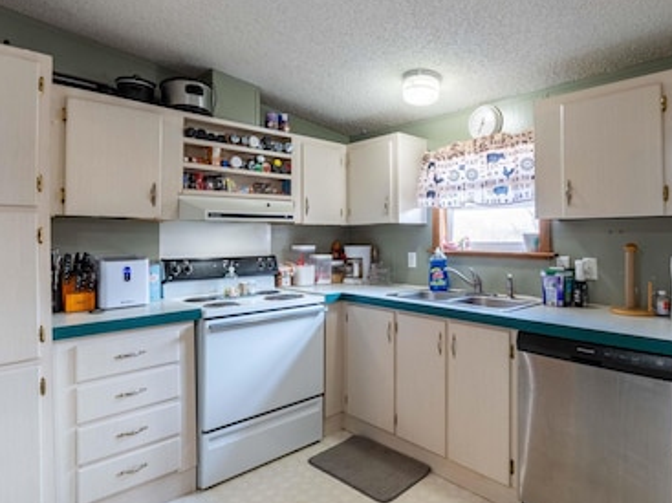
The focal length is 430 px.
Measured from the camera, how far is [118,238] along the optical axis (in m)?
2.73

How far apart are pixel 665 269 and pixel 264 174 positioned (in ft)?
8.17

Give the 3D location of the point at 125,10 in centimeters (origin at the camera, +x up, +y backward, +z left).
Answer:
(126, -228, 107)

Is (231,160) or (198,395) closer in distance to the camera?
(198,395)

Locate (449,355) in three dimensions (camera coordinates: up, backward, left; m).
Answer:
(-0.56, -2.35, -0.63)

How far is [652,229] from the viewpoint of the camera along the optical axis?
2.17 metres

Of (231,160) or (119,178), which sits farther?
(231,160)

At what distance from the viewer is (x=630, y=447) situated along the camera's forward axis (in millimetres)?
1643

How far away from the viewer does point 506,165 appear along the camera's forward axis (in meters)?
2.67

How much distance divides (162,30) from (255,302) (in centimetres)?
165

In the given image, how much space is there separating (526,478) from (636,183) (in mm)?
1496

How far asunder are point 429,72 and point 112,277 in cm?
218

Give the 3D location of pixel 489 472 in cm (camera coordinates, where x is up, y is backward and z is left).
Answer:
(-111, -218, -79)

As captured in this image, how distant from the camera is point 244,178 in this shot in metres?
3.15

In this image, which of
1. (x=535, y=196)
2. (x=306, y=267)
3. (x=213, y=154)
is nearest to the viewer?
(x=535, y=196)

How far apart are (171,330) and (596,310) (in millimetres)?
2261

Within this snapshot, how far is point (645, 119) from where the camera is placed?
1.93 metres

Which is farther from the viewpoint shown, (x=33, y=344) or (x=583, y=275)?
(x=583, y=275)

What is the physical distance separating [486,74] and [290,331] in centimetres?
199

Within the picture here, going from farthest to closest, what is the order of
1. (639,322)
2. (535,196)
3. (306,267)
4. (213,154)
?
(306,267), (213,154), (535,196), (639,322)

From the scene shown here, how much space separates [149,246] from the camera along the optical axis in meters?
2.84

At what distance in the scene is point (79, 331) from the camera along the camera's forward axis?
205 cm

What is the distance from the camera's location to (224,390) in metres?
2.47
